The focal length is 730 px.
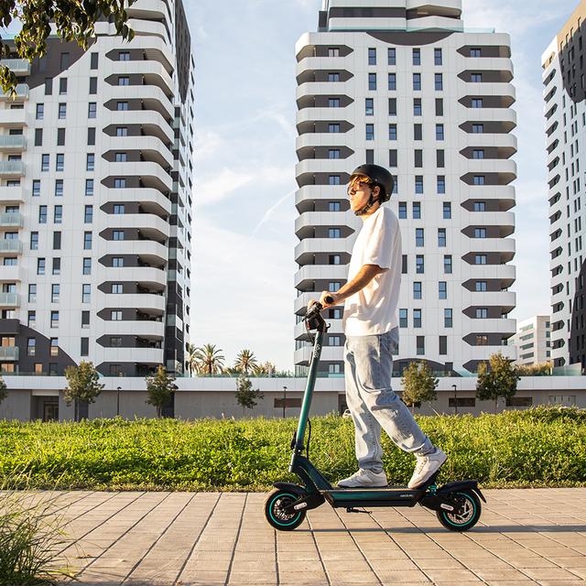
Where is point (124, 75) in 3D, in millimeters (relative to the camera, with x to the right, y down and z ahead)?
(-15897, -20463, 68750)

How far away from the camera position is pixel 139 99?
2685 inches

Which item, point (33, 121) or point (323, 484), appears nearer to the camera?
point (323, 484)

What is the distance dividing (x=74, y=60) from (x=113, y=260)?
20.1 meters

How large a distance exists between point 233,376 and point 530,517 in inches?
2231

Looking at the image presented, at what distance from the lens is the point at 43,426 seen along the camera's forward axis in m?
20.7

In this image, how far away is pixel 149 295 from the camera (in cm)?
6481

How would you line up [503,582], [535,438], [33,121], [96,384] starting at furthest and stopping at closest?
[33,121] → [96,384] → [535,438] → [503,582]

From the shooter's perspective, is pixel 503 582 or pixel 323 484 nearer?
pixel 503 582

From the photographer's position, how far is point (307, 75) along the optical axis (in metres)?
70.8

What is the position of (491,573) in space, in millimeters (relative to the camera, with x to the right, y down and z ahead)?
(1193, 1690, 4398)

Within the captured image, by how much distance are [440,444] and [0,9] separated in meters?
7.45

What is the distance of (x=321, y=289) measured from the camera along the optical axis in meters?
65.8

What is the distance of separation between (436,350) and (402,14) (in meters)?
33.9

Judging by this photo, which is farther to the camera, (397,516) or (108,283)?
(108,283)

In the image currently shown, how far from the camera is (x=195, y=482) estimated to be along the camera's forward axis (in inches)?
320

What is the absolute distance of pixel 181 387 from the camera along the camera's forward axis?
61.4 m

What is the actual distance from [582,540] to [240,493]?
358cm

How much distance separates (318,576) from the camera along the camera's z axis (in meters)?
4.36

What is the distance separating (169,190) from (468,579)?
69.1 meters

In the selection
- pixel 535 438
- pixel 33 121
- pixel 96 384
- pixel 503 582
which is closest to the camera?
pixel 503 582

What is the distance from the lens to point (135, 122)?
6750 cm

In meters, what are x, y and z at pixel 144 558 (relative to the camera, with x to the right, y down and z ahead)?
(-0.97, 1.73, 4.77)
